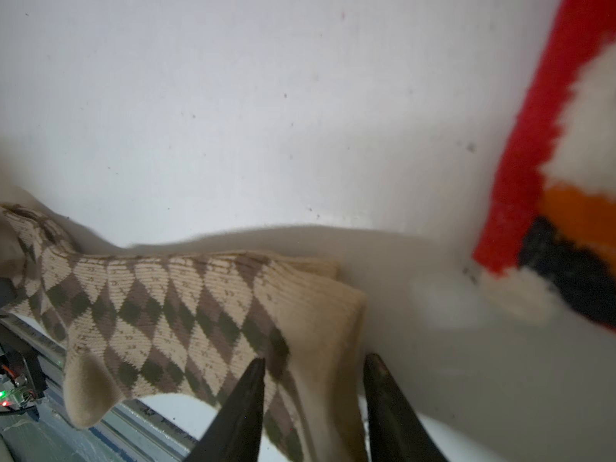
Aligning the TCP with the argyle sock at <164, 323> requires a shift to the left.
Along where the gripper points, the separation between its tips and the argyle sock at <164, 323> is 1.5 in.
